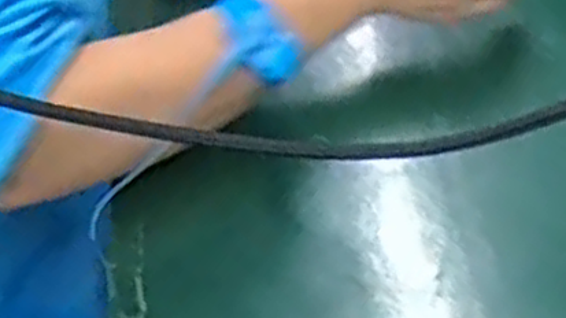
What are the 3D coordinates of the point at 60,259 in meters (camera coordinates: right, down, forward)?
(-0.144, 0.065, 0.647)

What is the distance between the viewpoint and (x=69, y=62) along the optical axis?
40.8 cm

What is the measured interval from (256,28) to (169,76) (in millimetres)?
43

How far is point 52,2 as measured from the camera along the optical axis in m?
0.401

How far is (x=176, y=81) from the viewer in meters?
0.414

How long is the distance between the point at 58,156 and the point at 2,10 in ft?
0.210

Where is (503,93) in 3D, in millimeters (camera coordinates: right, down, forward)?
(122, -36, 504)

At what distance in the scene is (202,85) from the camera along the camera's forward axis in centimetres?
41.3

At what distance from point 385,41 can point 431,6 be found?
0.141 ft

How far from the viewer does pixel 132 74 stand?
0.413 meters

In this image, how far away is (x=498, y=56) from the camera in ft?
1.668

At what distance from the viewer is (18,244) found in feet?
2.006

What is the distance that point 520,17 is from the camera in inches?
20.26

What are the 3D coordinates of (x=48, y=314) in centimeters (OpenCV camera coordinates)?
(-15.7, 10.4, 66.9)

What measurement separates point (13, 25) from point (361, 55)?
6.78 inches

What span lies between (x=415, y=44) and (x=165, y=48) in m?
0.144

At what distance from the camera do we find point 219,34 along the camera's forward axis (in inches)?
16.46

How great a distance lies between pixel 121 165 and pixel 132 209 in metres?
0.023
